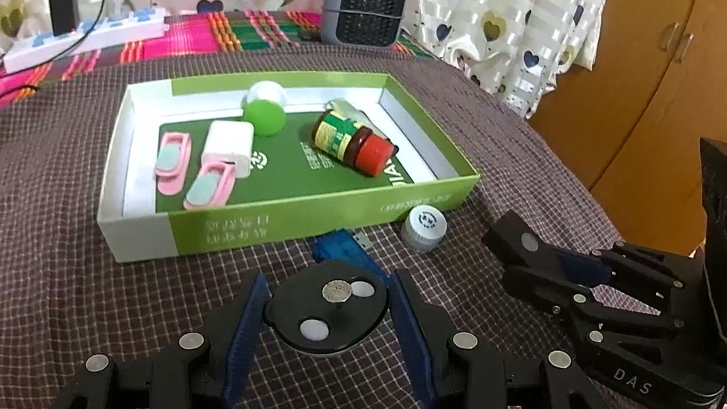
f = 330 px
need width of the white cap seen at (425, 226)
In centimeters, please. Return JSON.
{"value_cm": 2.6}
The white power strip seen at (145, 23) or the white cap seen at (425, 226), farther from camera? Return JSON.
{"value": "white power strip"}
